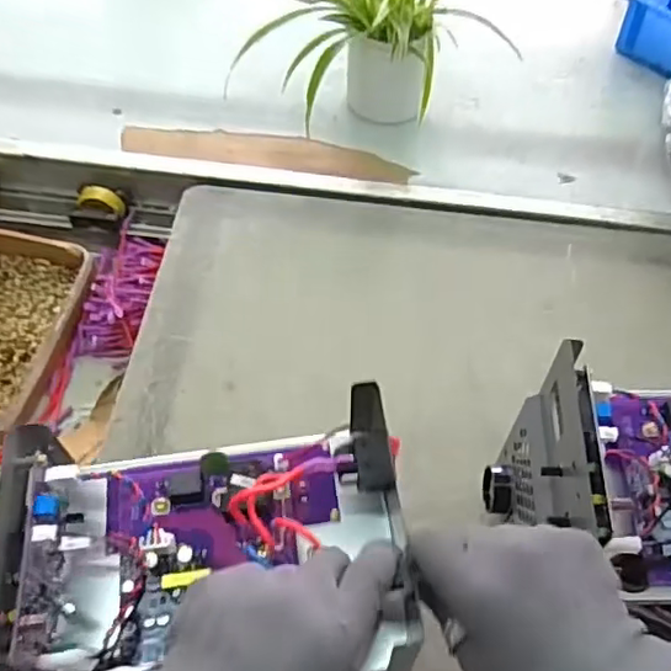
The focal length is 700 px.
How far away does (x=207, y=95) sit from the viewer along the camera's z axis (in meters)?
0.88

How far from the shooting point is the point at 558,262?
28.24 inches

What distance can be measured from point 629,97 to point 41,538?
0.85m

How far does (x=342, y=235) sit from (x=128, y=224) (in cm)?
23.9

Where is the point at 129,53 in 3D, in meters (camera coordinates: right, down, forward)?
(-0.250, -0.340, 0.942)

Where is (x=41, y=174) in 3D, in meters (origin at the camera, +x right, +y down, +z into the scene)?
(-0.318, -0.168, 0.820)

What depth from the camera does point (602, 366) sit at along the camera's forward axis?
624 millimetres

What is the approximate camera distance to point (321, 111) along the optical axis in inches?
33.71

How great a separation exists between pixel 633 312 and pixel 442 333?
202 millimetres

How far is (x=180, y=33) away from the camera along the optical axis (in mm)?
959

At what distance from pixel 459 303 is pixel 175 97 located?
1.434 feet

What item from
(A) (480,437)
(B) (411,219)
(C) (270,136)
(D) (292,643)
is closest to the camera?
(D) (292,643)

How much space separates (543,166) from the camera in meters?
0.80

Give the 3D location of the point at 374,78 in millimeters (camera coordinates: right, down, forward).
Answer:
(47, -270, 796)

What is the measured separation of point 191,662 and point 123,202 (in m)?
0.62

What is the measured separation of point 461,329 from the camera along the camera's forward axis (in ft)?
2.14

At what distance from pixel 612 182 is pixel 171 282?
49.0 centimetres

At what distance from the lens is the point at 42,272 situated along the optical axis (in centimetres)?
77.2

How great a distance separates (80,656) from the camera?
0.35m

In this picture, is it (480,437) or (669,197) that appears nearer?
(480,437)

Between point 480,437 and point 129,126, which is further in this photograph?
point 129,126

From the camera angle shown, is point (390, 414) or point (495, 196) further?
point (495, 196)

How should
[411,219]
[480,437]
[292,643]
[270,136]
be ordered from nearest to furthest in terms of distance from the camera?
[292,643] → [480,437] → [411,219] → [270,136]
